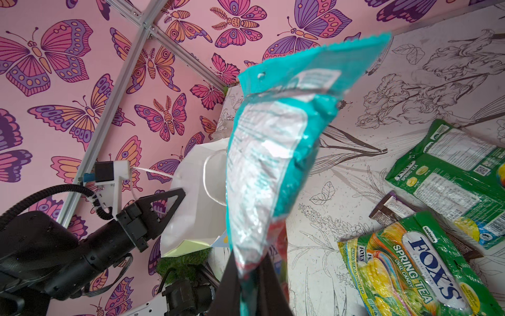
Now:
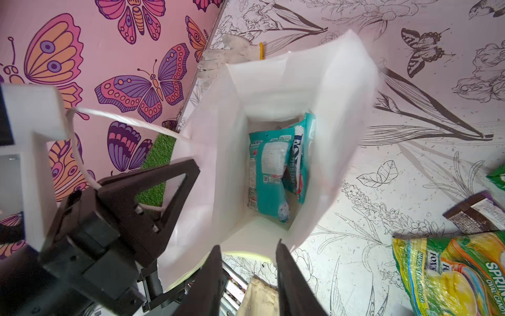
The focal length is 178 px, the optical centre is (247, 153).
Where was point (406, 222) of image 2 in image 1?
[347, 228]
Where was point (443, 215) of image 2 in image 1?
[369, 216]
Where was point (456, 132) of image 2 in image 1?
[364, 152]
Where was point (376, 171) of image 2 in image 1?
[321, 192]
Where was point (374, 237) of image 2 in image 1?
[328, 245]
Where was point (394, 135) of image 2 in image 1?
[327, 163]
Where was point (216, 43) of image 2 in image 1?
[219, 126]
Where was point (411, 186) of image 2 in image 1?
[345, 198]
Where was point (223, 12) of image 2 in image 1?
[222, 107]
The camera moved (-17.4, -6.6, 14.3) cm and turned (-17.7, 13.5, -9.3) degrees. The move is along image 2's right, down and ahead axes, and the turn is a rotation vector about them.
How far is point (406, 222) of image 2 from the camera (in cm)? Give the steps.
Same point in image 1: (347, 228)
Lens distortion: small, but non-square pixels can throw off triangulation
Depth by eye: about 30.4 cm
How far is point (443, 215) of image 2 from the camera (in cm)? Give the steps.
Same point in image 1: (369, 216)
Lens distortion: small
Corrected for the turn = (369, 216) rotated by (17.7, -13.5, 9.3) degrees = (304, 167)
Disparity in x = 304 - 443 = -139 px
Pixels from centre = 304 - 247 = 57 px
Depth = (focal length * move right - pixels from centre * move ahead) / disparity = (178 * (-17.4) - 57 * 14.3) / (-139) = (-3097.2 - 815.1) / (-139) = -3912.3 / (-139) = 28.1 cm
